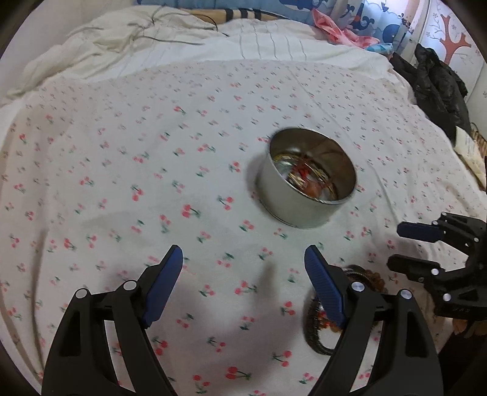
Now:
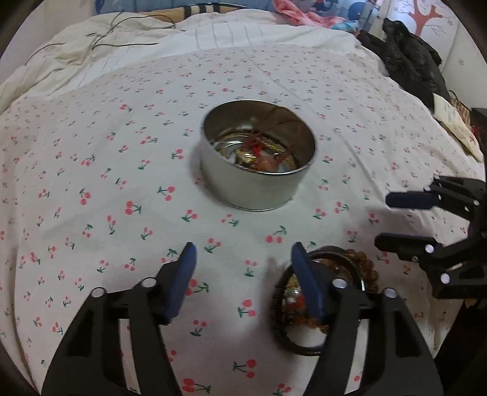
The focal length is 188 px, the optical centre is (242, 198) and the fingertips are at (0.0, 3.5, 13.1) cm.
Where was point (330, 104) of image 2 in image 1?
[365, 135]
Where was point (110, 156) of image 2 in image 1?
[166, 157]
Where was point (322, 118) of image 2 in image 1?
[358, 149]
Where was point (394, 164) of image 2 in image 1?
[413, 197]
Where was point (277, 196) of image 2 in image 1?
[319, 217]
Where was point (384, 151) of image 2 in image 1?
[406, 184]
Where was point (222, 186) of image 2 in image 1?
[277, 203]
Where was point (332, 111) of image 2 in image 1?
[366, 142]
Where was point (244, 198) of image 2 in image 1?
[293, 216]
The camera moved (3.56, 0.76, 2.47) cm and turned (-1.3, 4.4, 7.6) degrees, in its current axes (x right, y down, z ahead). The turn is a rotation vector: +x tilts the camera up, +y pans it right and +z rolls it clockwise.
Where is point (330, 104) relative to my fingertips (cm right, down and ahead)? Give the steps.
Same point in image 1: (365, 135)
Lens distortion: too large to triangulate
Depth by eye ≈ 25.2 cm
Right of the camera ≈ 14.3 cm
Down from the camera ≈ -15.1 cm
From the fingertips = (right, down, depth) − fingertips = (14.3, -15.1, 25.2) − (0.0, 3.5, 13.1) = (14.3, -18.6, 12.1) cm
If I closed now, would that point be between the fingertips? no
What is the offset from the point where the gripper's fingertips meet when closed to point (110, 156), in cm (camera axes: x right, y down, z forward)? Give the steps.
Same point in image 1: (166, 157)
Lens distortion: too large to triangulate
Depth by eye ≈ 16.4 cm
Right of the camera ≈ -14.3 cm
Down from the camera ≈ -4.6 cm
From the fingertips = (right, down, depth) − fingertips = (-14.3, -4.6, 16.4) − (0.0, 3.5, 13.1) = (-14.3, -8.1, 3.3) cm
If I closed now, would that point be between the fingertips? no
